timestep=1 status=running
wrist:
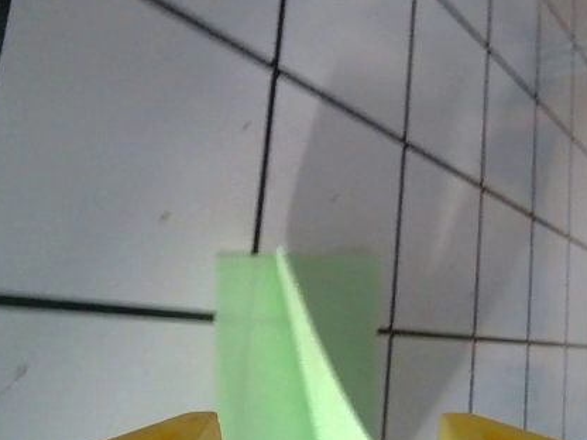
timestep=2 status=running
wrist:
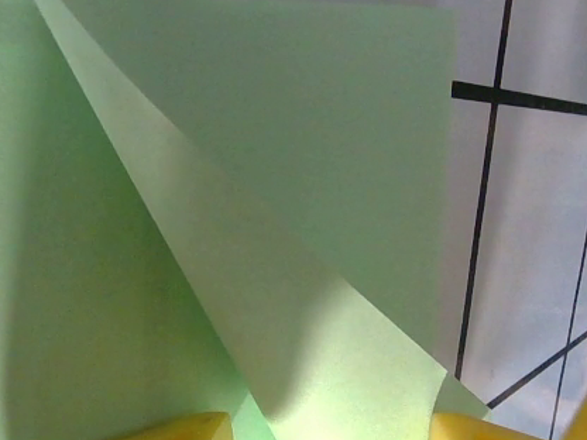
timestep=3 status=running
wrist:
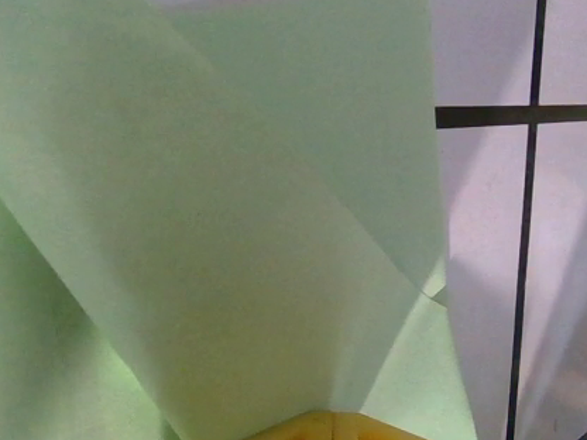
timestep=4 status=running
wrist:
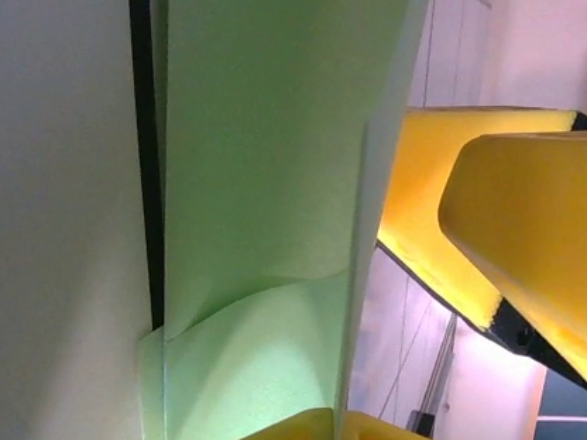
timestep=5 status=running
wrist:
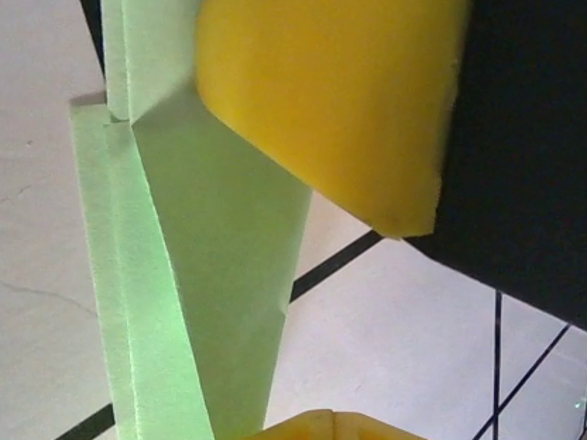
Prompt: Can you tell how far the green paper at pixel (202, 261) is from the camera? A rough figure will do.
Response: 8 centimetres

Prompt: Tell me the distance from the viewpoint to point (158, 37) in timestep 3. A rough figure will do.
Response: 7 centimetres

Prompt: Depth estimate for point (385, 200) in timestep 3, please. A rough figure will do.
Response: 9 centimetres

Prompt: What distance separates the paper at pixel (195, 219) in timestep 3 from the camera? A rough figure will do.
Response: 7 centimetres

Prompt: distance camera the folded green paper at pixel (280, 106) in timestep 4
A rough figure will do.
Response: 9 centimetres

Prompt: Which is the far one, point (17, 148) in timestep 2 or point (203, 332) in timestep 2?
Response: point (203, 332) in timestep 2

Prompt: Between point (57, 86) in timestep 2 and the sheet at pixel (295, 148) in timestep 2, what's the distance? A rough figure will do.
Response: 4 centimetres

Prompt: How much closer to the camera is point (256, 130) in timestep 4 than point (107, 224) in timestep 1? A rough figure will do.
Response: 8 centimetres

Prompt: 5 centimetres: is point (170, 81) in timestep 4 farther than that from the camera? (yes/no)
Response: yes

